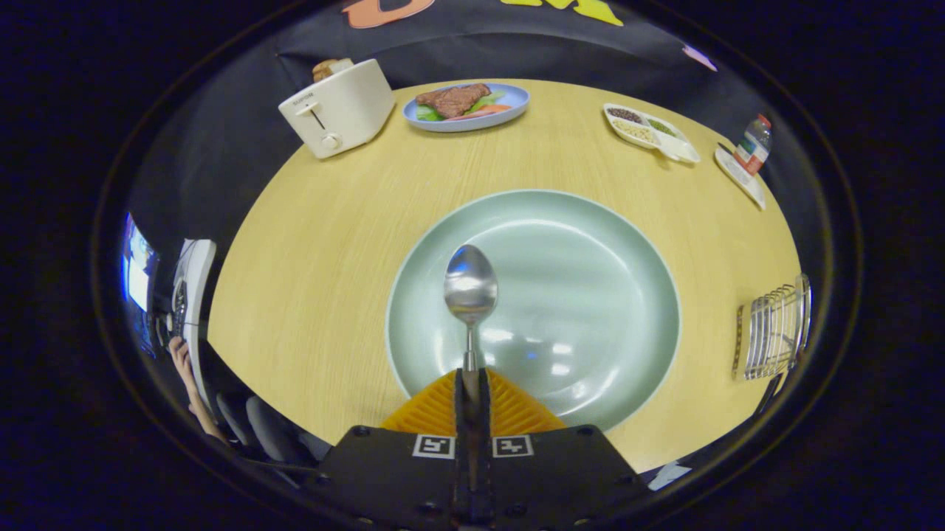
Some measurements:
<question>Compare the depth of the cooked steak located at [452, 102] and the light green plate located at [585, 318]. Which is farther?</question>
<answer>My answer is the cooked steak.</answer>
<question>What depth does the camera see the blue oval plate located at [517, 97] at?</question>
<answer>The camera is 11.4 inches from the blue oval plate located at [517, 97].</answer>
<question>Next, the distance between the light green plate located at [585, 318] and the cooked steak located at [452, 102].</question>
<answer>About 15.0 inches.</answer>
